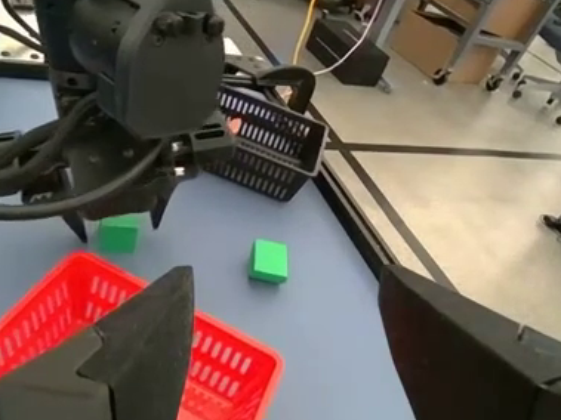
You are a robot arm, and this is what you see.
How much more depth does point 391,212 have than point 277,127?
=> 1.50 meters
Compute the depth of point 271,158 in camera coordinates.
=> 0.46 meters
From the camera's point of view, which is nearer: point 410,62 or point 58,228?
=> point 58,228
